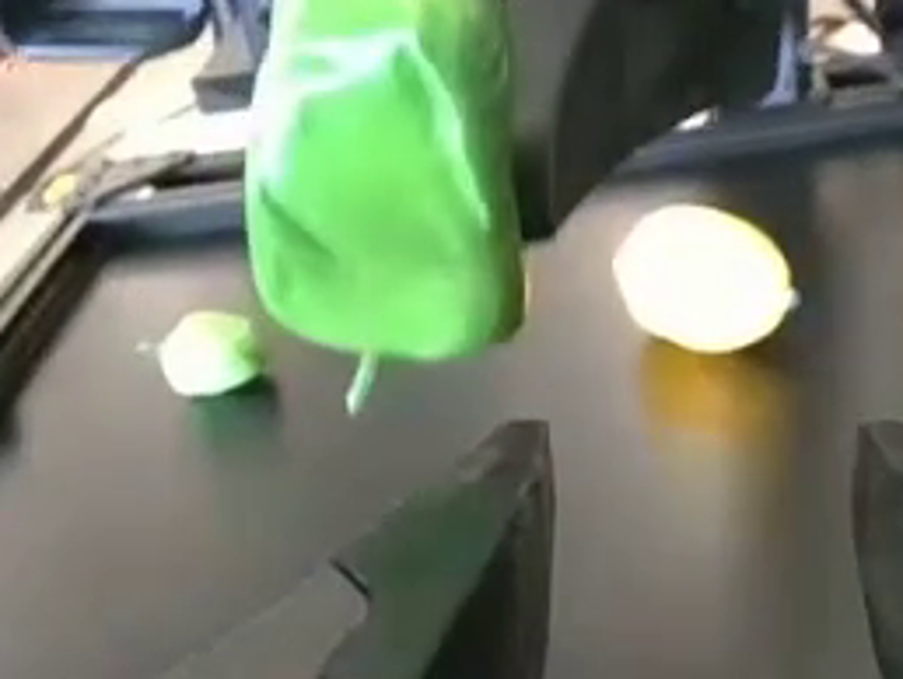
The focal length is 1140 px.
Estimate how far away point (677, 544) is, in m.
0.347
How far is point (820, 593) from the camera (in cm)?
32.2
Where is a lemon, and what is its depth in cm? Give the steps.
Location: (701, 274)
Opposite edges: (622, 247), (785, 312)
Span in pixels = √((785 - 622)² + (312 - 247)²) = 175 px
Actual span ≈ 6.6 cm
Depth = focal length × actual span / span in pixels = 1140 × 6.6 / 175 = 43.0 cm
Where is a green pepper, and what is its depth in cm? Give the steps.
Location: (383, 225)
Opposite edges: (248, 178), (513, 162)
Span in pixels = √((513 - 248)² + (178 - 162)²) = 265 px
Actual span ≈ 2.2 cm
Depth = focal length × actual span / span in pixels = 1140 × 2.2 / 265 = 9.5 cm
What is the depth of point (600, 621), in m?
0.324
